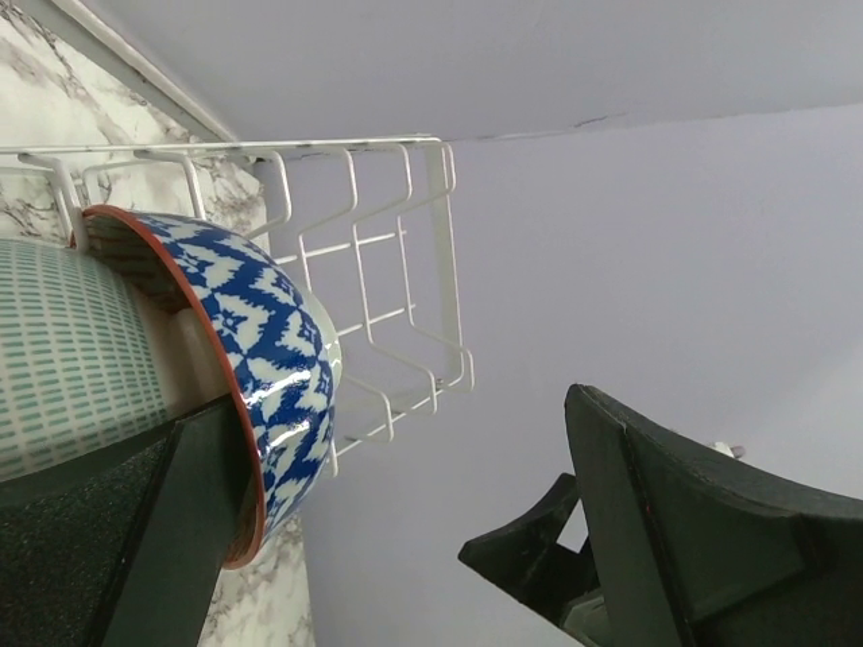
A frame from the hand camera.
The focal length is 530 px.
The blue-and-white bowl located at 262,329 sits 0.04 m from the gripper's fingertips.
